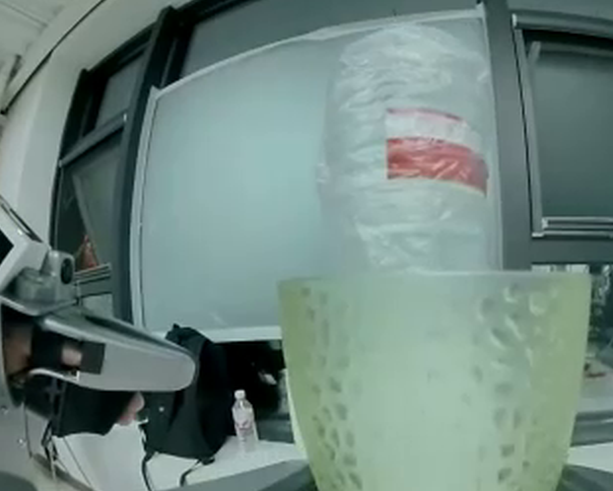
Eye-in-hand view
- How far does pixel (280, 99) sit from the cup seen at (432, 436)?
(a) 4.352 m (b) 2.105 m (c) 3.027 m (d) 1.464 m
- d
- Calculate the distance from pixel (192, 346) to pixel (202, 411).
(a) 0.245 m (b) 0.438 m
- a
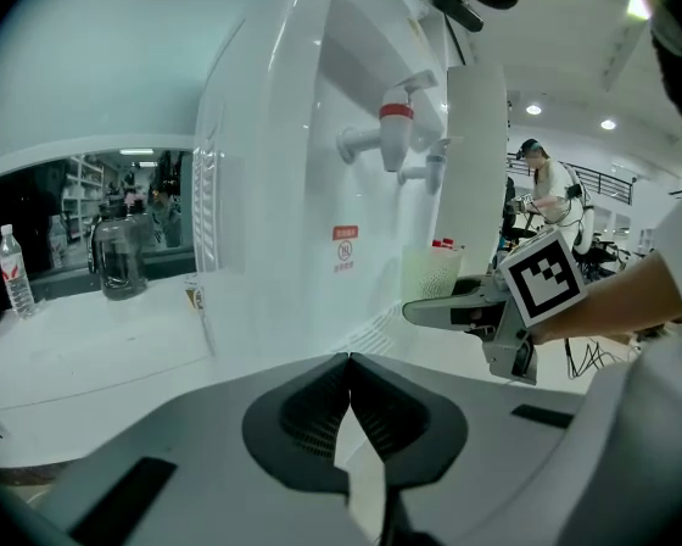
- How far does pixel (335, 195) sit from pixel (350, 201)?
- 0.020 m.
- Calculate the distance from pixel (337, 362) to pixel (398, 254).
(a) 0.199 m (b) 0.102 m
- a
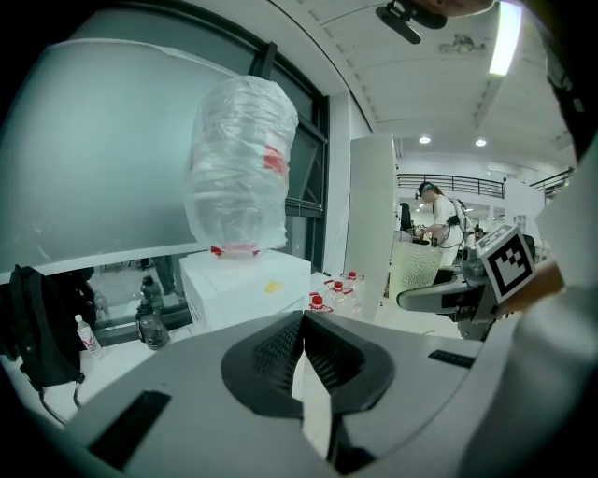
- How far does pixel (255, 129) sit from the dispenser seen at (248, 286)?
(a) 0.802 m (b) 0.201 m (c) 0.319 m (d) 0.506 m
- c
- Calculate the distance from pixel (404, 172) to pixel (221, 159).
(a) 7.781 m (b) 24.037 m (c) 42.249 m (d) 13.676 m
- a
